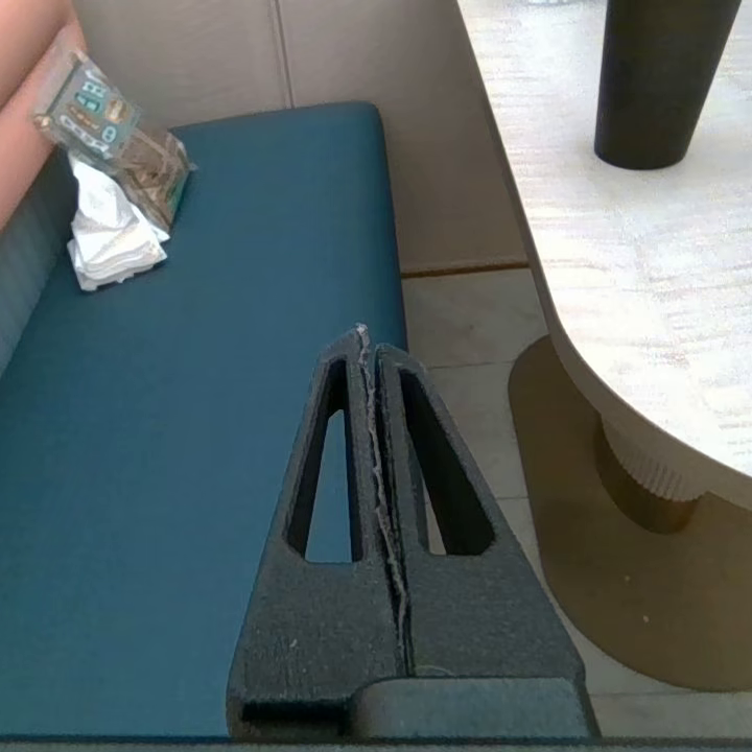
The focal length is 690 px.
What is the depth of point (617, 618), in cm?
94.8
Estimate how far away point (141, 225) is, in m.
0.960
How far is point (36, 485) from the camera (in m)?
0.674
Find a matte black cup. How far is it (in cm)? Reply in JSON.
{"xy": [664, 38], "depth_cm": 39.8}
